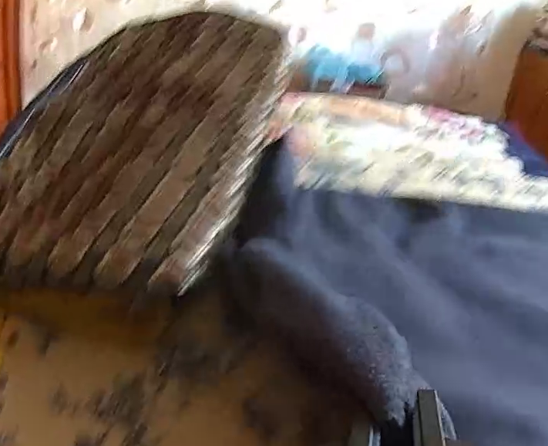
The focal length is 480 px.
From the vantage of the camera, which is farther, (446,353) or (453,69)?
(453,69)

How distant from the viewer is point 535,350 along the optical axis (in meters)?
0.23

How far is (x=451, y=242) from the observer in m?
0.31

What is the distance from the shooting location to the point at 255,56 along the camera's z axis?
35.8 cm

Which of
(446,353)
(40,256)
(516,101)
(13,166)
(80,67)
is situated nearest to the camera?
(40,256)

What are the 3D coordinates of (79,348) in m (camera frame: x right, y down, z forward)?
(-0.105, 0.060, 0.227)

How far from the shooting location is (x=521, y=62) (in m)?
2.06

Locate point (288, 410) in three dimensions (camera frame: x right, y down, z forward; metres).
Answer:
(0.004, 0.084, 0.203)

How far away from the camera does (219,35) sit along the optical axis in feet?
1.24

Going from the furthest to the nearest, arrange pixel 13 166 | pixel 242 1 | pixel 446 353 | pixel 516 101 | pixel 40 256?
pixel 516 101
pixel 242 1
pixel 13 166
pixel 446 353
pixel 40 256

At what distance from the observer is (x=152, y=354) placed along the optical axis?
22.8cm

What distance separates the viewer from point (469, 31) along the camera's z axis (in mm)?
1979

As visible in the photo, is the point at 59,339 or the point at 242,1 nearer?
the point at 59,339

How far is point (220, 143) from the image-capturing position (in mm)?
264

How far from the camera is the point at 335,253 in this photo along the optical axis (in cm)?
28.9

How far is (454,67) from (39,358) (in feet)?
7.38

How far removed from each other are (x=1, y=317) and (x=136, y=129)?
0.14m

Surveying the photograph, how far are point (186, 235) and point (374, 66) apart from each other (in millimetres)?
2052

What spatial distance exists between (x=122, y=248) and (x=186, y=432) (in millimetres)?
82

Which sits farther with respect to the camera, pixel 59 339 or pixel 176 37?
pixel 176 37

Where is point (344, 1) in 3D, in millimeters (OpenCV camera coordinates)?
(254, -982, 1922)

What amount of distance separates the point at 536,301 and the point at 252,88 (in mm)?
236

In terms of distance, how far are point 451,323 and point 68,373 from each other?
206mm
